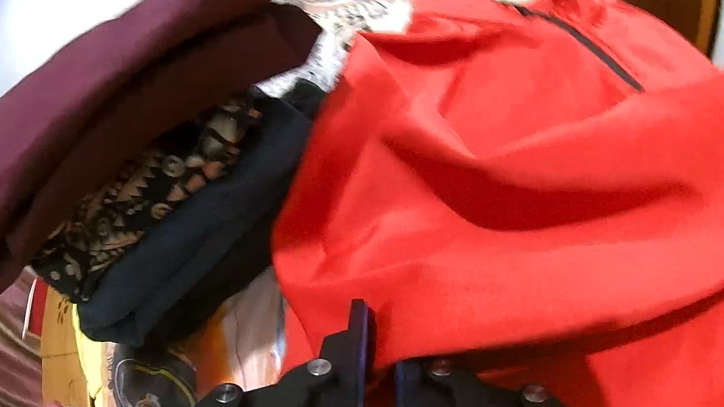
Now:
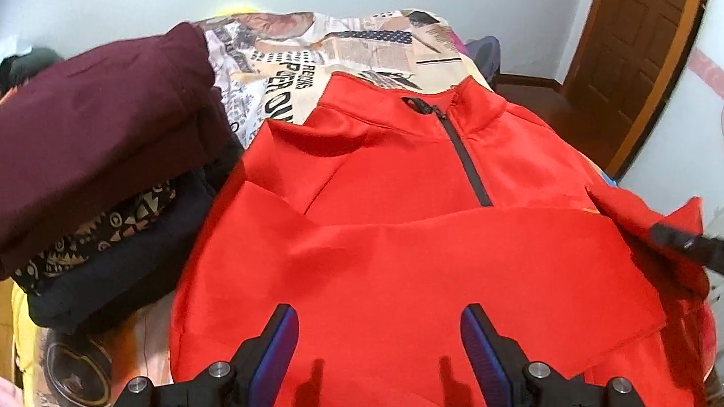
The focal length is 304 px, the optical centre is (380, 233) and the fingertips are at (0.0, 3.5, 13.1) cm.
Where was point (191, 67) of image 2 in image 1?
out of view
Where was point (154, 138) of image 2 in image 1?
[218, 23]
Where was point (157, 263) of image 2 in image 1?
[245, 222]
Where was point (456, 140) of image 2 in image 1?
[576, 34]
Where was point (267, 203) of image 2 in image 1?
[392, 110]
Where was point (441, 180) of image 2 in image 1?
[583, 69]
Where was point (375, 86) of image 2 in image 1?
out of view
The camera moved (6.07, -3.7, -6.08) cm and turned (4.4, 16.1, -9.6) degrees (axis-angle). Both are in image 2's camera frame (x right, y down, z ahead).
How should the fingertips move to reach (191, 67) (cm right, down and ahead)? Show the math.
Match in image 1: out of view, so can't triangulate
Depth by eye ≈ 14.2 cm
Right of the camera ≈ -11.8 cm
Down from the camera ≈ -10.4 cm
From the fingertips = (right, down, depth) − fingertips = (-11.8, -10.4, 14.2) − (0.0, 3.5, 13.1) = (-11.8, -13.9, 1.1) cm
Between the fingers? no
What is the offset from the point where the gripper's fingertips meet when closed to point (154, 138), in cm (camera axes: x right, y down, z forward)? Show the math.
Match in image 1: (218, 23)
Lens distortion: too large to triangulate
Depth by eye ≈ 14.0 cm
Right of the camera ≈ -13.7 cm
Down from the camera ≈ -5.8 cm
From the fingertips = (right, down, depth) − fingertips = (-13.7, -5.8, 14.0) − (0.0, 3.5, 13.1) = (-13.7, -9.3, 0.9) cm
Between the fingers? no
